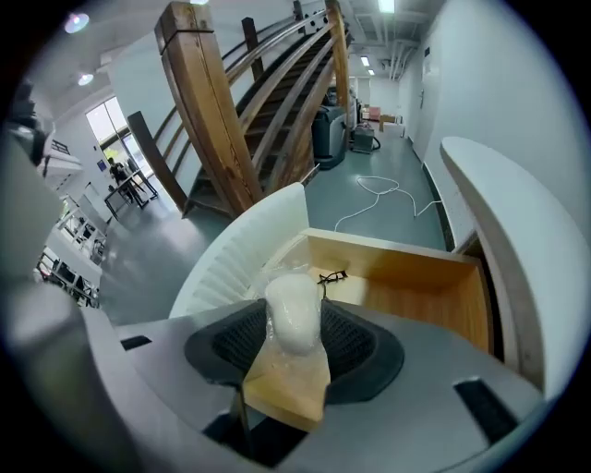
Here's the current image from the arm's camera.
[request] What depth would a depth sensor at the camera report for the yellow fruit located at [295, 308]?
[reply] There isn't a yellow fruit in this view.
[request] Point to the open drawer, then give the depth in meters.
[reply] [396, 251], 0.172 m
